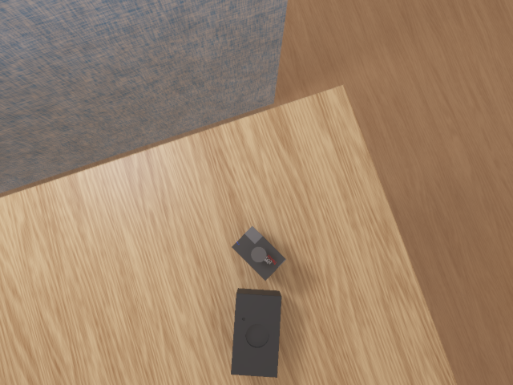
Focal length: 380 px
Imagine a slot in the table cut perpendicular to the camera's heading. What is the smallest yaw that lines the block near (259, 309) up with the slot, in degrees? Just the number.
86
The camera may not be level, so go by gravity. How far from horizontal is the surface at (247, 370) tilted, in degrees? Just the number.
0
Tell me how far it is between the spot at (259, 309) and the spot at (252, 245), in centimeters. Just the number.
9.7
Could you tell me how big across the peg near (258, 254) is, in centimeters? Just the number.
2.2
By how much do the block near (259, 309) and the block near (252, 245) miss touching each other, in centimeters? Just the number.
2.3
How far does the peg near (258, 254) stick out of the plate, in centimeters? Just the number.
2.0
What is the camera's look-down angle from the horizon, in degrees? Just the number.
84
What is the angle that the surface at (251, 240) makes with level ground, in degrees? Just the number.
0
